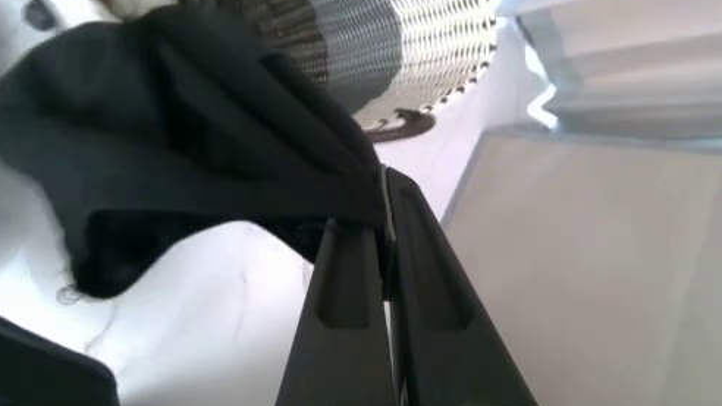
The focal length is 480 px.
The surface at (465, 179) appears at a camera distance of 1.30 metres.
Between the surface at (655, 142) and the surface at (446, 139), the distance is 0.47 metres.
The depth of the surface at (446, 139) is 1.27 metres.
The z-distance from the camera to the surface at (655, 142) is 1.08 metres.
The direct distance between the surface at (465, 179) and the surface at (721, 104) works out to 0.65 metres.
